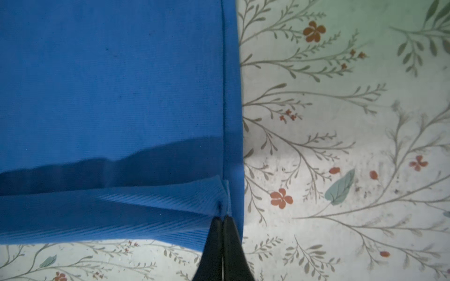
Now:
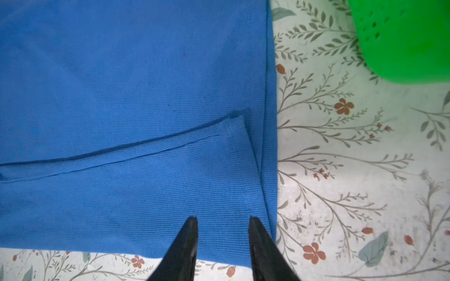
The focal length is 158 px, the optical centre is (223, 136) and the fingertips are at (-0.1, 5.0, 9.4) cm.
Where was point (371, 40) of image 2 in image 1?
out of view
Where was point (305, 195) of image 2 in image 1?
[271, 141]
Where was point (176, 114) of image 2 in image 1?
[119, 61]
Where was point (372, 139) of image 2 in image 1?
[344, 70]
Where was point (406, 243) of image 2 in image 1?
[371, 178]
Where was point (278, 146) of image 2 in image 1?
[241, 88]
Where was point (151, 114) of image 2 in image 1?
[88, 64]
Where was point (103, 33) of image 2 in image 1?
out of view
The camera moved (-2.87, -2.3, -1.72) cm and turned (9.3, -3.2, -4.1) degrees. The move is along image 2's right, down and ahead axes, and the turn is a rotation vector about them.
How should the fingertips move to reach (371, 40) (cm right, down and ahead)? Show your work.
Same point in image 1: out of view, so can't triangulate
Estimated depth ≈ 11.3 cm
Right of the camera ≈ 10.7 cm
Down from the camera ≈ -6.5 cm
From the fingertips = (right, down, depth) - fingertips = (10.7, -6.5, 11.3) - (-0.1, 5.0, 9.4) = (10.8, -11.5, 1.9) cm
If I closed now, would that point be between the fingertips? no
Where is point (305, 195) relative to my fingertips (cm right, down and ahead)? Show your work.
Same point in image 1: (271, 141)
Lens distortion: small, but non-square pixels can throw off triangulation
Estimated depth ≈ 14.4 cm
Right of the camera ≈ 7.5 cm
Down from the camera ≈ 5.1 cm
From the fingertips = (right, down, depth) - fingertips = (7.5, 5.1, 14.4) - (-0.1, 5.0, 9.4) = (7.6, 0.1, 5.0) cm
If I closed now, would that point be between the fingertips? no
